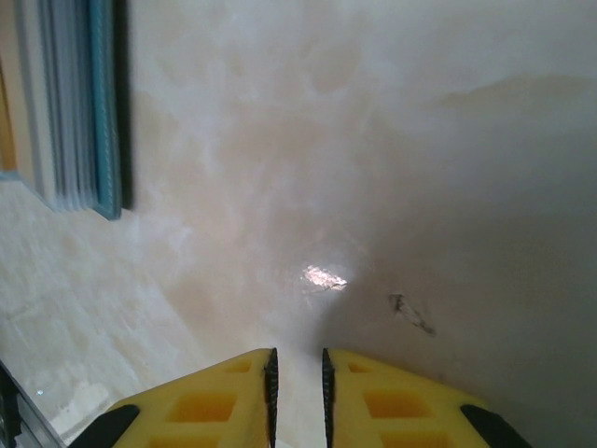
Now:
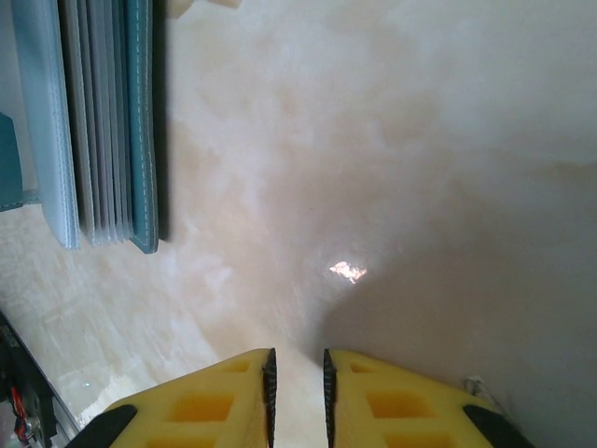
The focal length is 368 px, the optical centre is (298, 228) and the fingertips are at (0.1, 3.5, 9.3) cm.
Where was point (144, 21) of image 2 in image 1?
[105, 4]
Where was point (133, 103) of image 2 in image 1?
[96, 75]
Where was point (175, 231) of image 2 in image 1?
[138, 199]
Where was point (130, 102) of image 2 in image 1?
[92, 75]
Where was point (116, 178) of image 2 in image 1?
[78, 148]
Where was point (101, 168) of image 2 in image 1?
[64, 138]
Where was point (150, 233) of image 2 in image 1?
[114, 202]
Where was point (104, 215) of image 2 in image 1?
[65, 183]
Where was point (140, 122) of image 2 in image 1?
[102, 92]
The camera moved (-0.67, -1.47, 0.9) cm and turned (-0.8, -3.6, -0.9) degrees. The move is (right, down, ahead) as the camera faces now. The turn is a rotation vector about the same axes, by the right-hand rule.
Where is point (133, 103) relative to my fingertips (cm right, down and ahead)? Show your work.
Same point in image 1: (96, 75)
Lens distortion: small
Without the rotation = (96, 75) rotated by (0.8, 3.6, 0.9) degrees = (126, 71)
Disparity in y = 71 − 103 = -32 px
Pixels from centre = 71 − 228 = -157 px
Depth = (focal length × move down − pixels from centre × move ahead) ÷ disparity = (368 × (-1.47) − (-157) × 0.9) ÷ (-32) = (-540.96 − (-141.3)) ÷ (-32) = -399.66 ÷ (-32) = 12.5 cm
Right of the camera = (x − centre x) × depth ÷ focal length = (133 − 298) × 12.5 ÷ 368 = -5.6 cm
Down from the camera = (y − centre y) × depth ÷ focal length = (103 − 228) × 12.5 ÷ 368 = -4.2 cm
From the fingertips = (right, down, depth) − fingertips = (-5.6, -4.2, 12.5) − (0.1, 3.5, 9.3) = (-5.7, -7.7, 3.2) cm
Would the fingertips close on that exact spot? no
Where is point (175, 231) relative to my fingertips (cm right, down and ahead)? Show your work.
Same point in image 1: (138, 199)
Lens distortion: small
Without the rotation = (138, 199) rotated by (0.8, 3.6, 0.9) degrees = (165, 192)
Disparity in y = 192 − 231 = -39 px
Pixels from centre = 192 − 228 = -36 px
Depth = (focal length × move down − pixels from centre × move ahead) ÷ disparity = (368 × (-1.47) − (-36) × 0.9) ÷ (-39) = (-540.96 − (-32.4)) ÷ (-39) = -508.56 ÷ (-39) = 13.0 cm
Right of the camera = (x − centre x) × depth ÷ focal length = (175 − 298) × 13.0 ÷ 368 = -4.3 cm
Down from the camera = (y − centre y) × depth ÷ focal length = (231 − 228) × 13.0 ÷ 368 = 0.1 cm
From the fingertips = (right, down, depth) − fingertips = (-4.3, 0.1, 13.0) − (0.1, 3.5, 9.3) = (-4.4, -3.4, 3.7) cm
Would the fingertips close on that exact spot? no
